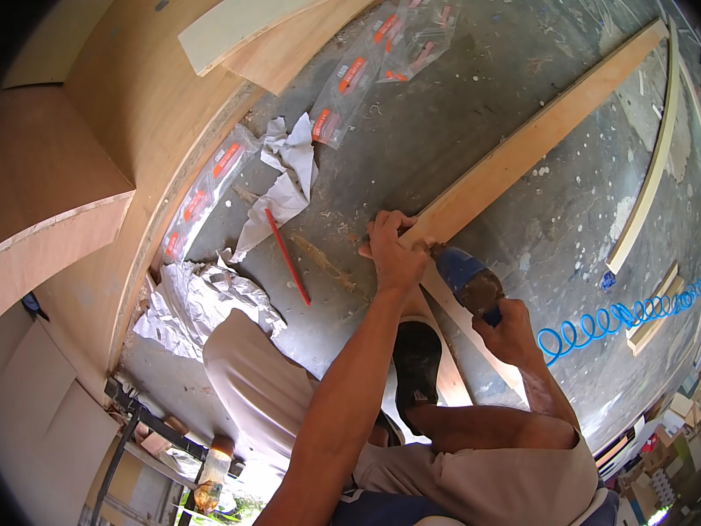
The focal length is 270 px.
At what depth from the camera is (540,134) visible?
34.8 centimetres

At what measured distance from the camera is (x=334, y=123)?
0.39m

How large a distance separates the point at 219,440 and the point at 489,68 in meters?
1.23

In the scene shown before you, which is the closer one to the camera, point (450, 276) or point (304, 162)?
point (450, 276)

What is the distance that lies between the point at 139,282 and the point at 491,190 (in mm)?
733

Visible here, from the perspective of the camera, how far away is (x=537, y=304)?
0.51 m

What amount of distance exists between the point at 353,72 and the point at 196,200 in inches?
13.64

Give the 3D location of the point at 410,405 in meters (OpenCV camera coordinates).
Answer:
(0.111, 0.266, 0.448)

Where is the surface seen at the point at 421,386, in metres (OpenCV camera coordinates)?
(0.129, 0.228, 0.453)

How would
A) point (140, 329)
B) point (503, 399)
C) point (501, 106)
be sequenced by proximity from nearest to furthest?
point (501, 106) < point (140, 329) < point (503, 399)

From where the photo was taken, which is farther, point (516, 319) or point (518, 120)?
point (518, 120)

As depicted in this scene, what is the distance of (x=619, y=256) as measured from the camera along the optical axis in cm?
44.9

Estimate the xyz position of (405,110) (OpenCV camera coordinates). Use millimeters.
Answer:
(86, -250, 387)

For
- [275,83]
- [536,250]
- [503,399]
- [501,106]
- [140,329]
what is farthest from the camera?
[503,399]

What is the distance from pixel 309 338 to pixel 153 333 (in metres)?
0.43

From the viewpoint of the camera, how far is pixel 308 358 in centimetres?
56.9

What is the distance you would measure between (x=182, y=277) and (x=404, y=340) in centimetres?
48.0

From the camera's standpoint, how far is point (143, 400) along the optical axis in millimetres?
673

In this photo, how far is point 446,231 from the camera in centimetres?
42.0

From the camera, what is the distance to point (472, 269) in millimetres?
285

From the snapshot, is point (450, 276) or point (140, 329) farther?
point (140, 329)

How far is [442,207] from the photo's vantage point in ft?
1.33

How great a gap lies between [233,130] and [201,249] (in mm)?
235
